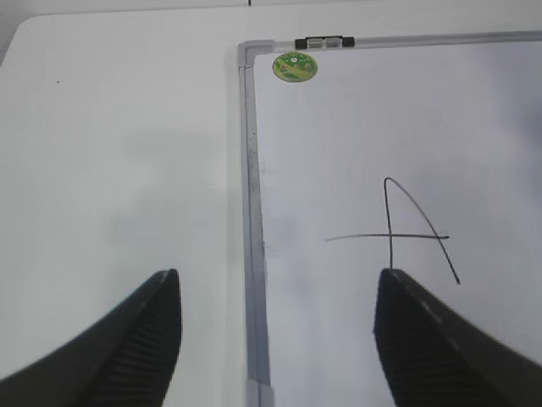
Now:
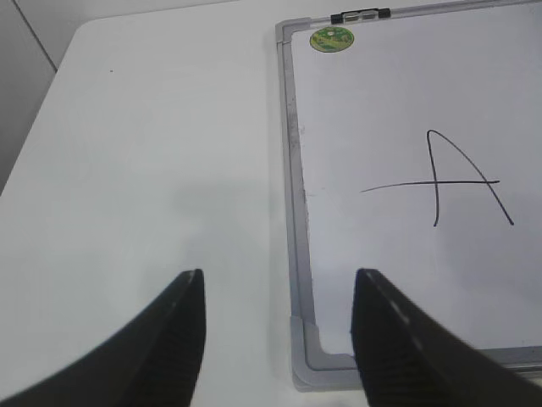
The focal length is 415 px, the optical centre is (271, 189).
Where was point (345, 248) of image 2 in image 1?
[302, 306]
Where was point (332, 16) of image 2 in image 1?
[296, 41]
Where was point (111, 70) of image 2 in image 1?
[57, 83]
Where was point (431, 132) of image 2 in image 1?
[388, 180]
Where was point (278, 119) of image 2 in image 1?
[238, 155]
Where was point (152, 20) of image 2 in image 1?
[103, 25]
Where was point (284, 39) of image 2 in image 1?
[247, 63]
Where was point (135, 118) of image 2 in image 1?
[84, 144]
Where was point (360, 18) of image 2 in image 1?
[324, 45]
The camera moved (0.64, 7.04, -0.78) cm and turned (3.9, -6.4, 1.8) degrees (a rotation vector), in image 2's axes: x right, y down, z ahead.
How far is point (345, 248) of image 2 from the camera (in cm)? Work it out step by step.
Match in image 1: (302, 306)
Lens distortion: small
With the camera's turn undone = (302, 306) rotated by (-3.9, 6.4, -1.8) degrees = (355, 337)
Parallax in y = 337 - 248 = 89 px
Pixels from centre = 337 - 189 = 148 px
Depth = (focal length * move down - pixels from centre * move ahead) / parallax = (415 * 7.04 - 148 * (-0.78)) / 89 = (2921.6 - (-115.44)) / 89 = 3037.04 / 89 = 34.1 cm
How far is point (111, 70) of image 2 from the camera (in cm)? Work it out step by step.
Match in image 1: (57, 83)
Lens distortion: small
With the camera's turn undone = (57, 83) rotated by (-3.9, 6.4, -1.8) degrees = (113, 123)
Parallax in y = 123 - 70 = 53 px
Pixels from centre = 123 - 189 = -66 px
Depth = (focal length * move down - pixels from centre * move ahead) / parallax = (415 * 7.04 - (-66) * (-0.78)) / 53 = (2921.6 - 51.48) / 53 = 2870.12 / 53 = 54.2 cm
